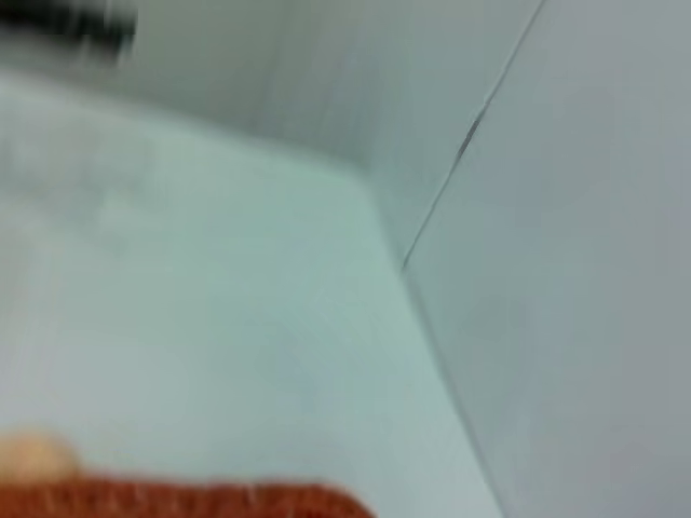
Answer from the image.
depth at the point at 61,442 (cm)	37
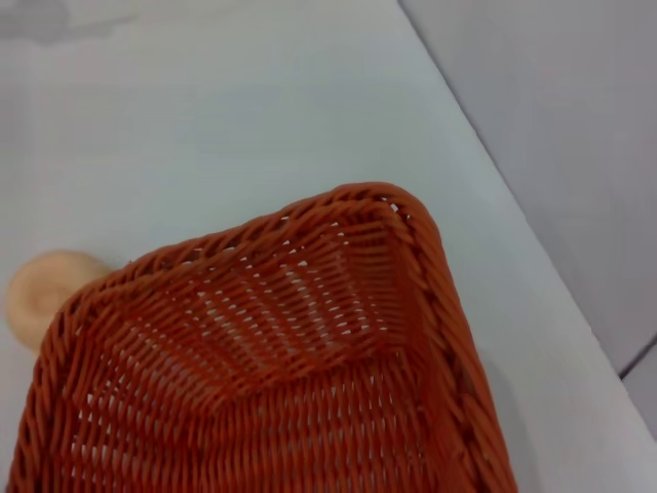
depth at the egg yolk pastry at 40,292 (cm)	34
